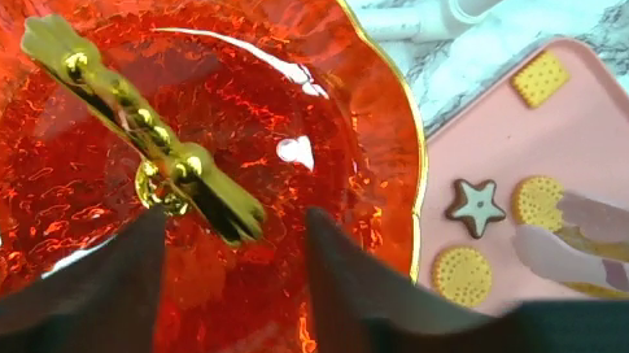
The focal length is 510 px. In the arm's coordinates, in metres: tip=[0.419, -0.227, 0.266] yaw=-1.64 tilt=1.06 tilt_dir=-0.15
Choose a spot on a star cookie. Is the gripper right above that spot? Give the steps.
Star cookie: at (476, 205)
Going straight down, the gripper lands at: (203, 233)
Offset right in the image ~ 0.218 m
Offset up in the image ~ 0.022 m
Image right, in the arm's axes = (cos(yaw), sin(yaw)) = (cos(-1.64), sin(-1.64)) = (-0.069, -0.998)
Image up, in the arm's axes = (-sin(yaw), cos(yaw)) = (0.998, -0.069)
Move = offset right * image right + offset up * image up = 0.218 * (-0.069, -0.998) + 0.022 * (0.998, -0.069) = (0.007, -0.219) m
New position = tip + move = (0.419, -0.227) + (0.007, -0.219) = (0.426, -0.446) m
Length of the move = sqrt(0.007**2 + (-0.219)**2) = 0.219 m
Lined up (within 0.02 m)? 0.219 >= 0.02, so no
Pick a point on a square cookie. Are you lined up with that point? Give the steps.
Square cookie: at (540, 78)
Going straight down, the gripper lands at: (203, 233)
Offset right in the image ~ 0.283 m
Offset up in the image ~ 0.130 m
Image right, in the arm's axes = (cos(yaw), sin(yaw)) = (cos(-1.64), sin(-1.64)) = (-0.069, -0.998)
Image up, in the arm's axes = (-sin(yaw), cos(yaw)) = (0.998, -0.069)
Move = offset right * image right + offset up * image up = 0.283 * (-0.069, -0.998) + 0.130 * (0.998, -0.069) = (0.110, -0.291) m
New position = tip + move = (0.419, -0.227) + (0.110, -0.291) = (0.529, -0.518) m
Length of the move = sqrt(0.110**2 + (-0.291)**2) = 0.311 m
Lined up (within 0.02 m)? 0.311 >= 0.02, so no
